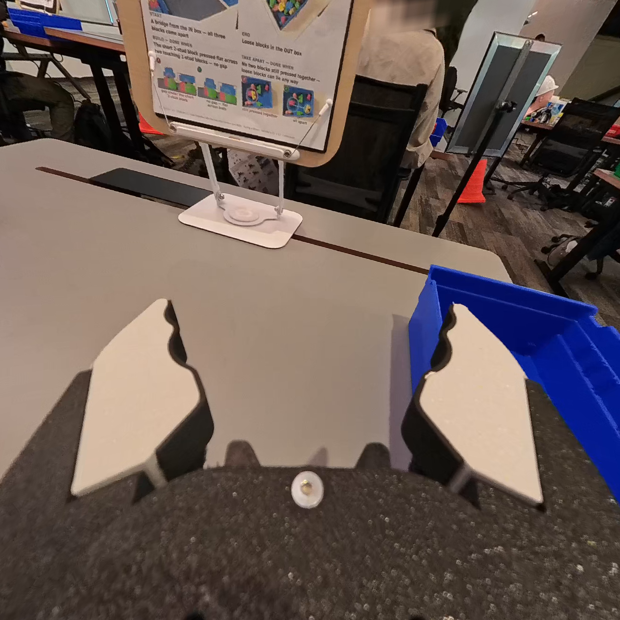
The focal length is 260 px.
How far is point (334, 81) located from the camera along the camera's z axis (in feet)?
1.203

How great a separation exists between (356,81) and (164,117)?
2.430ft

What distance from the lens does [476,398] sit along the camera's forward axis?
0.072 meters

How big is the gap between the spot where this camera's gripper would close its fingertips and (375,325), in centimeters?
27.2

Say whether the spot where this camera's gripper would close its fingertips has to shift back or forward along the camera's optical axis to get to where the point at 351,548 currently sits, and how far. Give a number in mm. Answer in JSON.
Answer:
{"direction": "back", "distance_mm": 102}

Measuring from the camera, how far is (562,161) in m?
3.006

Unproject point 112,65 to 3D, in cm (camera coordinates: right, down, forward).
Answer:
(-125.0, -155.1, 165.0)

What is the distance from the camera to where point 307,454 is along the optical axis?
25.5 centimetres

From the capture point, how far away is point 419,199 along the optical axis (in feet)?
9.434

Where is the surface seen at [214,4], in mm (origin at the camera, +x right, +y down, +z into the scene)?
(-126, -403, 343)

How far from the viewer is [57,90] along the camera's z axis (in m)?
1.833

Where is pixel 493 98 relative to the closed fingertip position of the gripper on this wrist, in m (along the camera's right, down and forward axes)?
(0.607, -0.692, 0.717)

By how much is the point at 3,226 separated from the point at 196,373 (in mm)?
604

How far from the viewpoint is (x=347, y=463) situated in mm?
255

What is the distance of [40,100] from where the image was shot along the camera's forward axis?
1752mm

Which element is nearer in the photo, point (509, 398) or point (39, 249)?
point (509, 398)

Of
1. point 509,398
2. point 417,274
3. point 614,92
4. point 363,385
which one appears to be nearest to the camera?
point 509,398

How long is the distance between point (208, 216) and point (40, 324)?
1.081 feet

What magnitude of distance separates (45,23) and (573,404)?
2.961 m

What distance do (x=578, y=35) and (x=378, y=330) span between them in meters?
8.127

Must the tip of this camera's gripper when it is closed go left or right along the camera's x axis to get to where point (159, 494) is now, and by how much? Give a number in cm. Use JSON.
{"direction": "left", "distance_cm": 2.8}

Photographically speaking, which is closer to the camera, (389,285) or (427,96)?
(389,285)

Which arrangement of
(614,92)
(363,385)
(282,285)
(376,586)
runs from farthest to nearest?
(614,92), (282,285), (363,385), (376,586)

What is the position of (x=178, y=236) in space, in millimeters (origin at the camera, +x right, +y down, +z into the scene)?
(-243, -135, 480)

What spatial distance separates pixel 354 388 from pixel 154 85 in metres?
0.538

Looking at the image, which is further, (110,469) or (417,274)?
(417,274)

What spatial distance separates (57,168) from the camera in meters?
0.599
